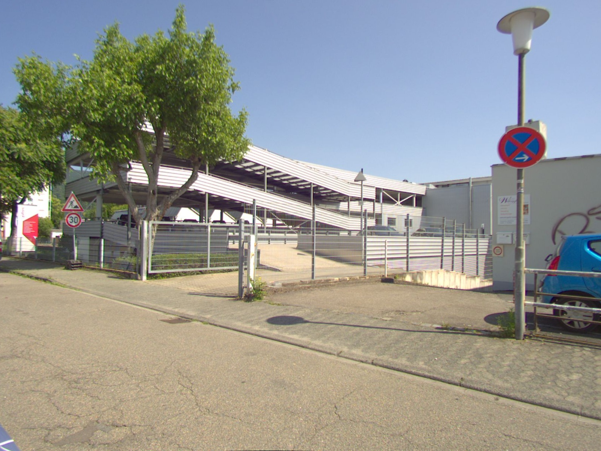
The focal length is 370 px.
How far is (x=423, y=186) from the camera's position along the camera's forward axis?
2272 inches

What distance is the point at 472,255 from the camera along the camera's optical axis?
17491 mm

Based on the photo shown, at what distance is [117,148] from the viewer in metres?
14.1

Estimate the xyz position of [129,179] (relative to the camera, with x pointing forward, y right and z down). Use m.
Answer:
(20.51, -9.64, -2.53)

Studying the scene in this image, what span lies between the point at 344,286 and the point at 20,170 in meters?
30.7

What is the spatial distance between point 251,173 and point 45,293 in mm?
21892

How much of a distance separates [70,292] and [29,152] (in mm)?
24997

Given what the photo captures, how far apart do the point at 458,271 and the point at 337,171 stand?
25.2m

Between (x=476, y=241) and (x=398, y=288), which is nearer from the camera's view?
(x=398, y=288)

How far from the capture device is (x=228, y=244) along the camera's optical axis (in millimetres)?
16489

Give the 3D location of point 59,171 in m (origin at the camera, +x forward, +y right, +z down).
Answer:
(32.00, -21.48, -4.73)

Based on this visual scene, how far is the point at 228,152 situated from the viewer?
16461 millimetres

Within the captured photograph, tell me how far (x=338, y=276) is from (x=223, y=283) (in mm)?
4175

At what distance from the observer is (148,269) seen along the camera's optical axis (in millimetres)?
11843

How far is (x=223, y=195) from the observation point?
2500 centimetres

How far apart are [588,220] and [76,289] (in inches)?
529

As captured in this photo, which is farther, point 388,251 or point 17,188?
point 17,188

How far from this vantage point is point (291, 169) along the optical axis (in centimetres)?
2954

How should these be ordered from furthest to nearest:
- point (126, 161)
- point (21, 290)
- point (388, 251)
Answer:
point (126, 161), point (388, 251), point (21, 290)

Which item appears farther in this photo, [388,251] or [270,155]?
[270,155]

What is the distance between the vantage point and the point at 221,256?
14.7m

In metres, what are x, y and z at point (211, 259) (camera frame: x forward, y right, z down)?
(13.91, -3.35, 1.22)

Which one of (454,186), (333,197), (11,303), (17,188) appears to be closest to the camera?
(11,303)
